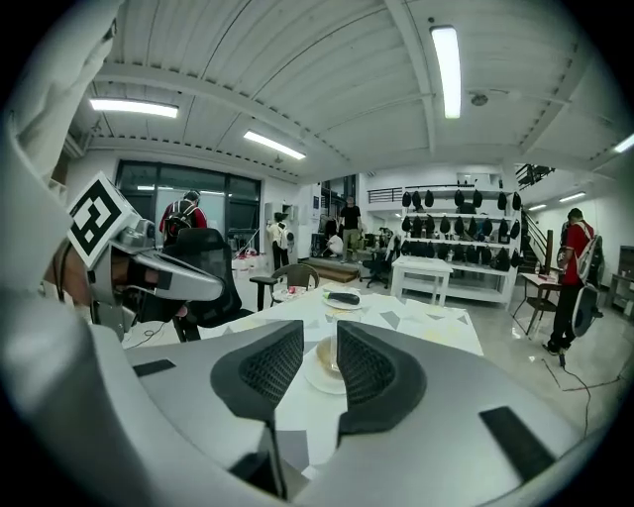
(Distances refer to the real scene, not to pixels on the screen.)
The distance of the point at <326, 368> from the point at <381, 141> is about 3.3 metres.
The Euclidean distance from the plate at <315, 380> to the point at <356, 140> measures 3.3 metres.
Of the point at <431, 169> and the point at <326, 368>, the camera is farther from the point at <431, 169>.
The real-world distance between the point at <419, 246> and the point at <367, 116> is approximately 2.2 metres.
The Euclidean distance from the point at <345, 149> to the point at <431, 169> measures 3.9 metres.
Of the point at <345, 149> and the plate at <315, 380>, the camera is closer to the plate at <315, 380>.
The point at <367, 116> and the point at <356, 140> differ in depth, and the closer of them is the point at <367, 116>.
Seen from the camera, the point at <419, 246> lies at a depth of 2.1 metres.
